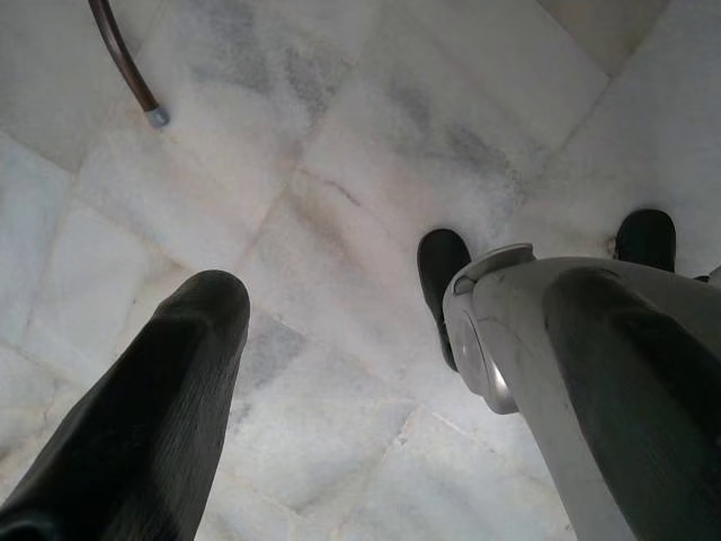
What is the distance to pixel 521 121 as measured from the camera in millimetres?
567

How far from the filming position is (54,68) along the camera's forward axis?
0.602 meters

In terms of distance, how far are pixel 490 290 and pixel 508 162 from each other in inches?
15.00

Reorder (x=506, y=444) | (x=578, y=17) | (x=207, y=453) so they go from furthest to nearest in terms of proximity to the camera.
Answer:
(x=506, y=444) → (x=578, y=17) → (x=207, y=453)

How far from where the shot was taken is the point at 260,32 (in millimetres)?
574

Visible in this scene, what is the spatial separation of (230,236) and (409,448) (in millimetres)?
372

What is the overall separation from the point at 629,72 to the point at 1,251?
0.862m

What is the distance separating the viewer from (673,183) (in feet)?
1.846

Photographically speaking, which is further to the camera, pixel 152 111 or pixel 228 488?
pixel 228 488

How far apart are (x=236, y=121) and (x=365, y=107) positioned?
167mm

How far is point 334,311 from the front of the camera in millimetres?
609

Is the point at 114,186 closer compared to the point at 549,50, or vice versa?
the point at 549,50

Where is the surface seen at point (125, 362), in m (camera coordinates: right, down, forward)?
(-0.035, 0.013, 0.066)

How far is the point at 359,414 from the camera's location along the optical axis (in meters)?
0.622

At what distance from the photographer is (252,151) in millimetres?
593

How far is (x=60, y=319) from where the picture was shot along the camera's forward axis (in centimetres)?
64.7

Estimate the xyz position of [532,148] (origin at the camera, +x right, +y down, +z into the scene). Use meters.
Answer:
(0.207, -0.151, 0.570)

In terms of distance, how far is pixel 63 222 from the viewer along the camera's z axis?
2.062ft

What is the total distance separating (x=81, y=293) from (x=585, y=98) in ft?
2.334

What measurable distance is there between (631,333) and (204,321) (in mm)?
70

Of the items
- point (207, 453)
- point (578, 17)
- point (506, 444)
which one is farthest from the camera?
point (506, 444)

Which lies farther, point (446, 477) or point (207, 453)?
point (446, 477)

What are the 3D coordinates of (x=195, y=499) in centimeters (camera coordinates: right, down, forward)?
(-2.6, 3.6, 7.1)
